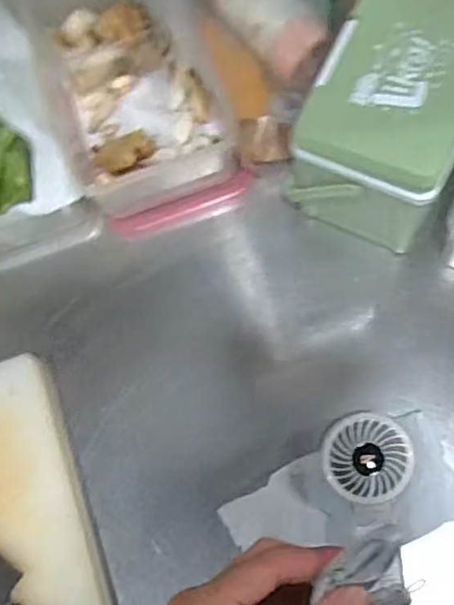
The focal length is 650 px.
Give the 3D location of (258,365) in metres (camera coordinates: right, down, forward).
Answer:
(0.031, 0.064, 0.630)

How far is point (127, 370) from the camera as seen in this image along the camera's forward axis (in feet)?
2.139

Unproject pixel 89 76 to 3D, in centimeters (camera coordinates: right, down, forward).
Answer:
(-14.3, -23.4, 73.7)

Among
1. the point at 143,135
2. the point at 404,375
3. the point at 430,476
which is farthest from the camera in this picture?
the point at 143,135

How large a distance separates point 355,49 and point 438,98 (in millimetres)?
83

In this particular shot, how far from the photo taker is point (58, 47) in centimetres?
73.7

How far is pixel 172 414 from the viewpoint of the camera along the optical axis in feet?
2.051

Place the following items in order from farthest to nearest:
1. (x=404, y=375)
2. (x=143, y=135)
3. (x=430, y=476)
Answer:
(x=143, y=135)
(x=404, y=375)
(x=430, y=476)

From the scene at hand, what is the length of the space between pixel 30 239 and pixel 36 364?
0.124 metres

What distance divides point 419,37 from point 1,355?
47.4 centimetres

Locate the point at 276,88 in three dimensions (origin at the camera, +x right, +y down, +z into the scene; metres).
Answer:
(0.047, -0.194, 0.631)

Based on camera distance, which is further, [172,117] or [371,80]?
[172,117]

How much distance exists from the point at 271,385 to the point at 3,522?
0.283 metres

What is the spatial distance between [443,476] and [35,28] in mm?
587

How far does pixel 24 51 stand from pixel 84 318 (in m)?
0.269

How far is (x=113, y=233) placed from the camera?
69.0 cm

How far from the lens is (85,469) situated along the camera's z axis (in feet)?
2.032

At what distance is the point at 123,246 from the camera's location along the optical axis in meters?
0.691

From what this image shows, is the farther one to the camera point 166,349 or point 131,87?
point 131,87

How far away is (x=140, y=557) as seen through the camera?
584 millimetres

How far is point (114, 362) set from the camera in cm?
66.0

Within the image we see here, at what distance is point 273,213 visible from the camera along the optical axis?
692mm

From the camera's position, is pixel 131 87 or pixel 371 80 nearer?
pixel 371 80
